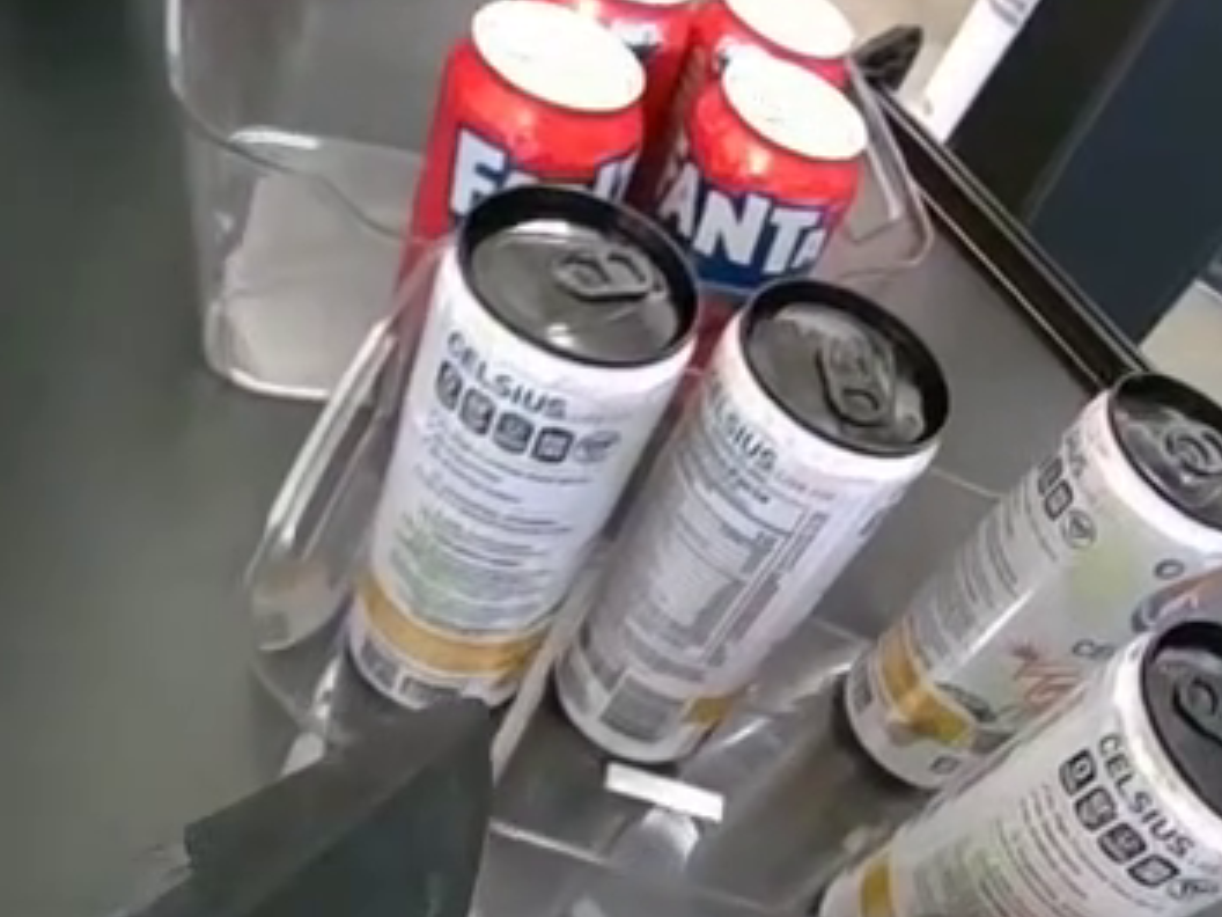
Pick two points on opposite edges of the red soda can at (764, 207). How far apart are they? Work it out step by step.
Actual size ≈ 6.2 cm
Edges: (670, 160), (829, 240)
Size in pixels = √((829 - 670)² + (240 - 160)²) = 178 px
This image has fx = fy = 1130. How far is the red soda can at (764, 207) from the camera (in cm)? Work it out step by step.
Depth = focal length × actual size / size in pixels = 1130 × 6.2 / 178 = 39.4 cm
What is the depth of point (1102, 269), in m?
1.743
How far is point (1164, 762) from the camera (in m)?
0.231
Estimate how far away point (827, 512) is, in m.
0.260
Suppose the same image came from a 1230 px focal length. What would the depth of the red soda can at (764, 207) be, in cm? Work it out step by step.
Depth = focal length × actual size / size in pixels = 1230 × 6.2 / 178 = 42.8 cm
